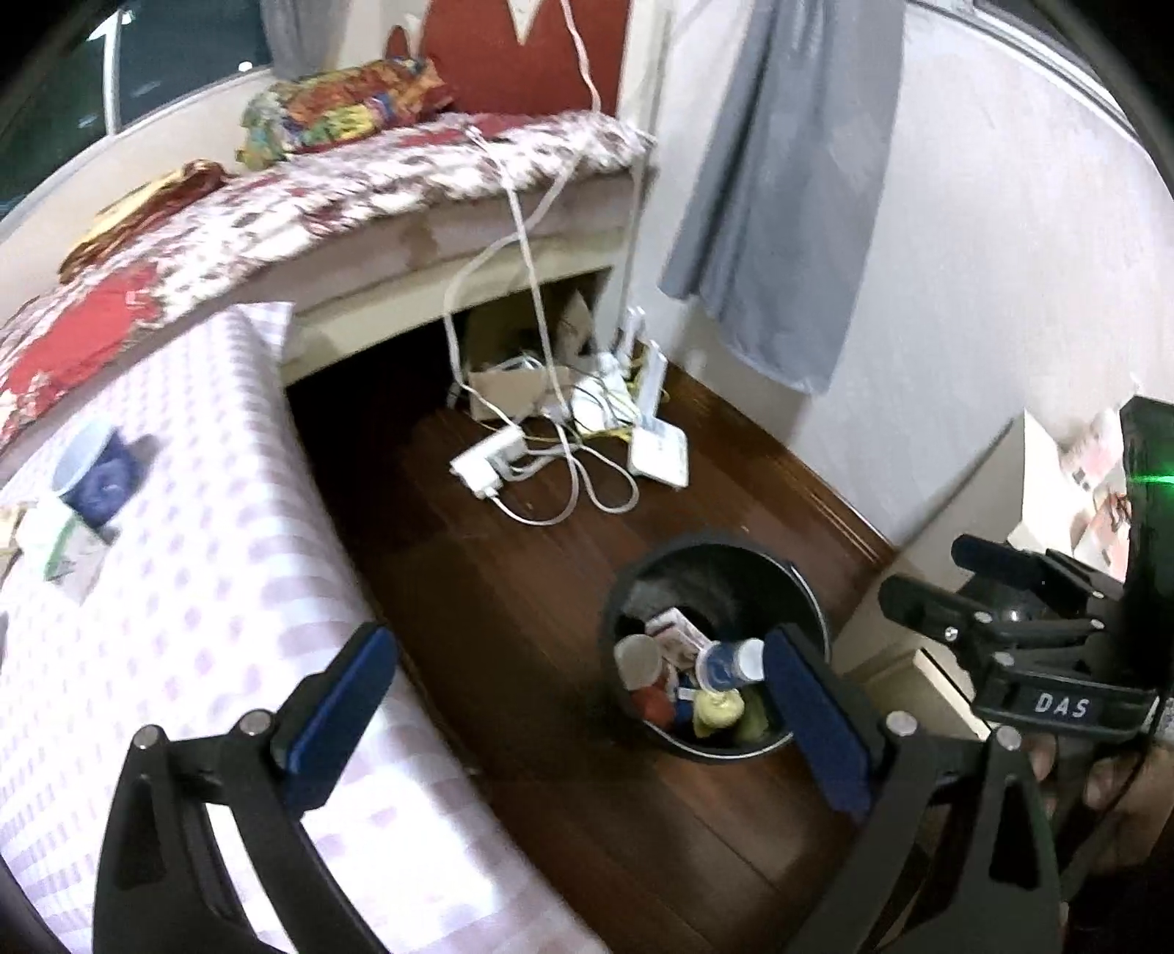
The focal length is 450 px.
Prompt: If I push the black round trash bin located at (798, 588) from its right side, will it move toward the centre or away from the centre of the photo?
Response: toward the centre

Prompt: Is a small rightward camera yaw a good way to centre the black round trash bin located at (798, 588)?
Response: yes

Prompt: To move the grey cloth located at (776, 183) off the picture by the shortest route, should it be slid right or left?
Response: right

